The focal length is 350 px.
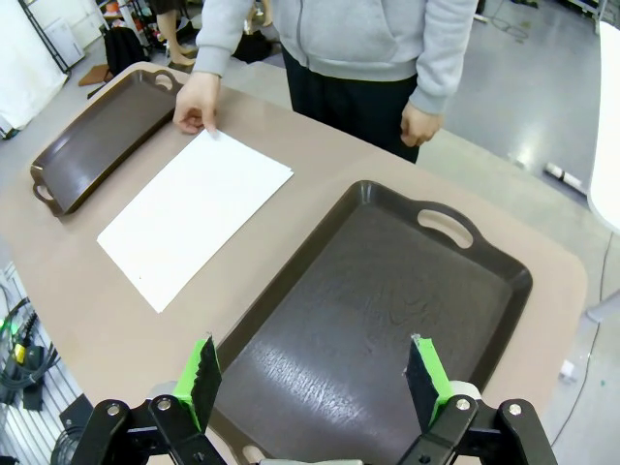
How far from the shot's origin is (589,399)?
987 millimetres

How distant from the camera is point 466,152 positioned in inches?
65.66

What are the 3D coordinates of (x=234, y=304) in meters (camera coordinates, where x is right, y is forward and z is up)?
(-0.105, 0.455, -0.085)

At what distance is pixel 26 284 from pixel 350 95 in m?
0.77

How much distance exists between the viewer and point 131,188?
22.94 inches

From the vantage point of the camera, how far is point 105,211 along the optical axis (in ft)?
1.85

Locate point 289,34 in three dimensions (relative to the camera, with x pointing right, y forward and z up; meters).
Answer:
(-0.049, 0.623, 0.420)

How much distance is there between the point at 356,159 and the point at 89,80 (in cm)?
332.3

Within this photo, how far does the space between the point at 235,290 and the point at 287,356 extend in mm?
118

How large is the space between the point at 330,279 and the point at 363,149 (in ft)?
0.78

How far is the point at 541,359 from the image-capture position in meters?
0.37

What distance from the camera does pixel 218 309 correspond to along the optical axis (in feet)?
1.49

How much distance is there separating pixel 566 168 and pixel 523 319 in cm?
171.0

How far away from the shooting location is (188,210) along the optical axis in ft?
1.77

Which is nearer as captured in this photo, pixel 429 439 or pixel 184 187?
pixel 429 439

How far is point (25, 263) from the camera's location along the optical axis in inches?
21.10

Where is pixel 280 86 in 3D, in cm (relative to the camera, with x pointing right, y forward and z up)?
(-21.0, 207.3, 98.4)

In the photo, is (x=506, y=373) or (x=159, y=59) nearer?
(x=506, y=373)

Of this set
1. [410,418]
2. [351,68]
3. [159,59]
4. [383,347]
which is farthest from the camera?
[159,59]

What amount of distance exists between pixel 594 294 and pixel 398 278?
1.45 metres

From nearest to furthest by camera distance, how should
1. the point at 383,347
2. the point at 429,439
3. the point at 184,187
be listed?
1. the point at 429,439
2. the point at 383,347
3. the point at 184,187

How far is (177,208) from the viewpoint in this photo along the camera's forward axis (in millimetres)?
545

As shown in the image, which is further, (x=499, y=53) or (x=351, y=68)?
(x=499, y=53)
